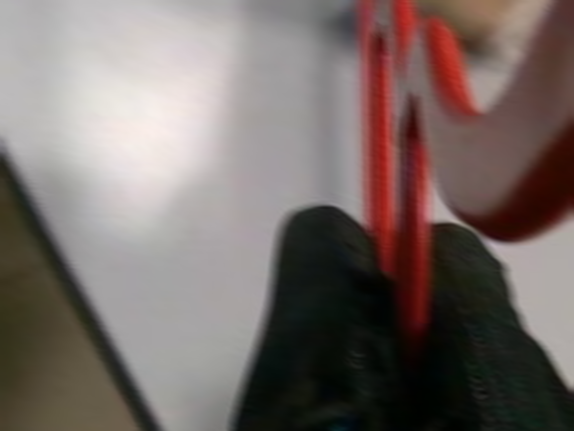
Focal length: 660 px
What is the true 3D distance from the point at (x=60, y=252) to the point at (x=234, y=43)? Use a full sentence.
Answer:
From the point at (x=60, y=252) to the point at (x=234, y=43) it is 121 mm.
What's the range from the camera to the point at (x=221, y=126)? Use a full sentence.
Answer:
The point at (x=221, y=126) appears at a camera distance of 255 mm.
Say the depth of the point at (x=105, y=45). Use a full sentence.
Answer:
The range from the camera to the point at (x=105, y=45) is 253 mm.
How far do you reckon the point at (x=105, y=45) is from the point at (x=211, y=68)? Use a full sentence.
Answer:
The point at (x=211, y=68) lies at a distance from the point at (x=105, y=45) of about 42 mm.
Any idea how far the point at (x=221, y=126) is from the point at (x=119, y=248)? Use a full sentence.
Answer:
The distance separating the point at (x=221, y=126) and the point at (x=119, y=248) is roughly 67 mm.
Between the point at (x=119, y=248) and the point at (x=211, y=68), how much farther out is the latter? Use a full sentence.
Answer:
Taking the point at (x=119, y=248) as the reference, the point at (x=211, y=68) is farther away by 54 mm.
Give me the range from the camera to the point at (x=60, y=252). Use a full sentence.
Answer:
From where the picture was taken, the point at (x=60, y=252) is about 209 mm away.
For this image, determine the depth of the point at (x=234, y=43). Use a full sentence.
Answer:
Along the camera's viewing axis, the point at (x=234, y=43) is 280 mm out.
